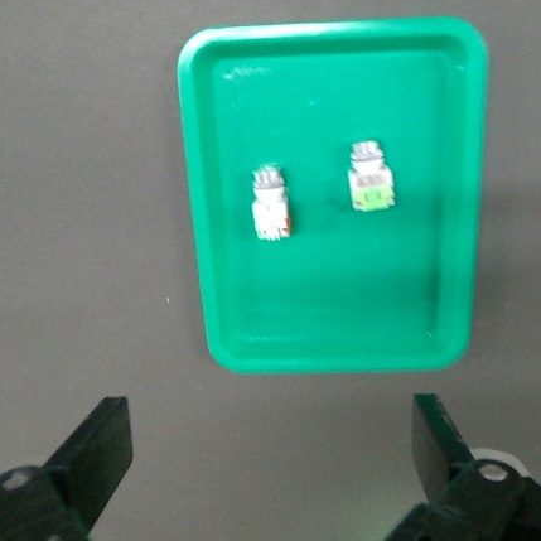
Operator: am I lined up on the green tray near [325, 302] to within 0.7 inches
Write 1 for yes and 0 for no.
Robot: 0
Operator: Which gripper-frame move puts the fingers right at the green-topped white button?
Robot: 2.7 inches right, 3.8 inches up and 11.3 inches forward
Operator: Determine if the end effector, advanced 6.5 inches along its pointing direction, would still be short of the green tray. Write 1 for yes and 0 for no.
Robot: 1
